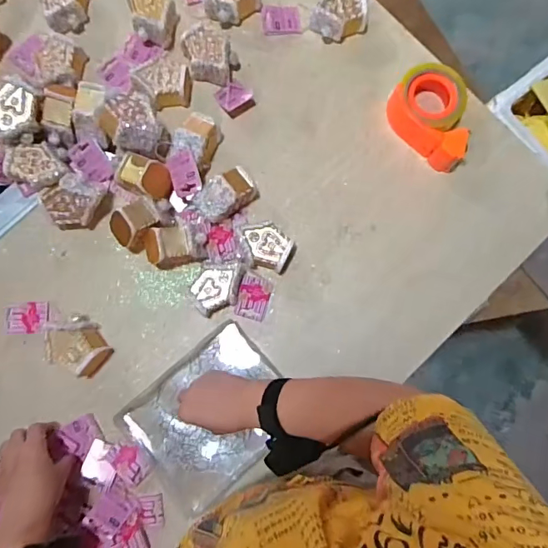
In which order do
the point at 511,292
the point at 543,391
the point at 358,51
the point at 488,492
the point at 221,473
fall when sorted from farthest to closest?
1. the point at 543,391
2. the point at 511,292
3. the point at 358,51
4. the point at 221,473
5. the point at 488,492

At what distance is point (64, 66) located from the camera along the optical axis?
68.9 cm

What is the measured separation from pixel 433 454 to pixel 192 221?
0.477 metres

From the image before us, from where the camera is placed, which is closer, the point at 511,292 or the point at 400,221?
the point at 400,221

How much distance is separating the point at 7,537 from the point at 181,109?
1.965 ft

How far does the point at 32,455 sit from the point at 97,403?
0.111 m

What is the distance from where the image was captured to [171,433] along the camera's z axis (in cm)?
66.3

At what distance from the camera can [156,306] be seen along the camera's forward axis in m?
0.686

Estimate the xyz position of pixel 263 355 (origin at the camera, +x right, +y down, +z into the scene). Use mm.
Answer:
(-15, 118, 680)

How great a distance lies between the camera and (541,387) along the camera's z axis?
135.4cm

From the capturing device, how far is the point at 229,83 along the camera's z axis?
0.705 meters

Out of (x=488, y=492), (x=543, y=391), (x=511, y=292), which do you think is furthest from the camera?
(x=543, y=391)

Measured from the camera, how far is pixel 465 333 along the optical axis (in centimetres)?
142.8

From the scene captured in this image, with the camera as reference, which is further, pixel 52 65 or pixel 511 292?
pixel 511 292

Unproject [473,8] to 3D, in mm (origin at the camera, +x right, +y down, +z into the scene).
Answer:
(673, -895, 1581)

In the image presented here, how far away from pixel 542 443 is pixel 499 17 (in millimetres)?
1372

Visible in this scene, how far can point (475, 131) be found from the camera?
2.386 ft

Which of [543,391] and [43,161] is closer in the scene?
[43,161]

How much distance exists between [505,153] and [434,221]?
157 millimetres

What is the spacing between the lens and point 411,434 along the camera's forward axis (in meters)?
0.381

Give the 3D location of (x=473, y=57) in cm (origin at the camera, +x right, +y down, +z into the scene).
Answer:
(69.1, -75.1, 162.3)

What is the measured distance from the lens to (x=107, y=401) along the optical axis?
0.665 metres

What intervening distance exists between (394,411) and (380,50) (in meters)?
0.576
